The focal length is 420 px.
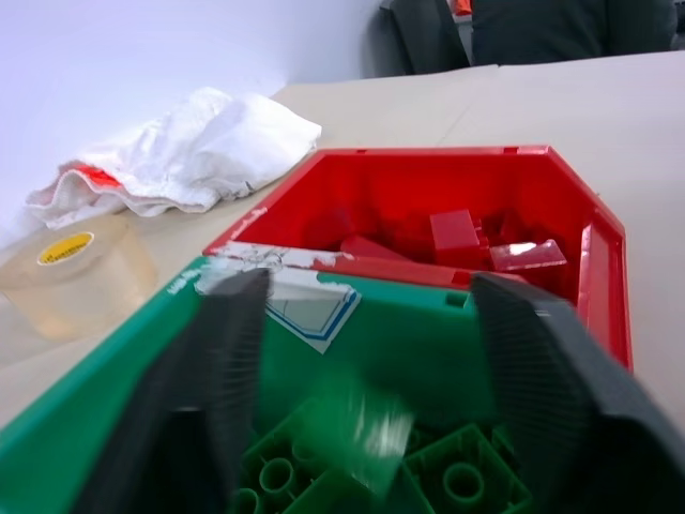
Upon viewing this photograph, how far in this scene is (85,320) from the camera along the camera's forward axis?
1.062ft

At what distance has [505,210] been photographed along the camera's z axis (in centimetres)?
24.1

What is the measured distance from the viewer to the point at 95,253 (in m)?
0.314

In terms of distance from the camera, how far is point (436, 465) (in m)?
0.160

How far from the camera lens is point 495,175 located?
0.238 m

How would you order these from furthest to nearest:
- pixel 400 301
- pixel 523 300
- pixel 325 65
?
pixel 325 65 > pixel 400 301 > pixel 523 300

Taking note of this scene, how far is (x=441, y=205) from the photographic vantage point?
0.261m

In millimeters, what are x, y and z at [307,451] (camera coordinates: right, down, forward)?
(-13, 76, 163)

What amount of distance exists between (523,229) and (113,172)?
0.459 m

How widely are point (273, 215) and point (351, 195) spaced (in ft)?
0.217

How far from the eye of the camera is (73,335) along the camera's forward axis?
319 mm

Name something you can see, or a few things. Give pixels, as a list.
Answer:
- blurred green block (359, 427)

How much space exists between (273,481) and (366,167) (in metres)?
0.188

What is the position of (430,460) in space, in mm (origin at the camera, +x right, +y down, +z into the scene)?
(35, 78, 159)

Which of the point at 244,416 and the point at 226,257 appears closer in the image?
the point at 244,416

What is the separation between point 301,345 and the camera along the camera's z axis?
187mm

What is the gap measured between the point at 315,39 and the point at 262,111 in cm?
41.9

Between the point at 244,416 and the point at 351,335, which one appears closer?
the point at 244,416
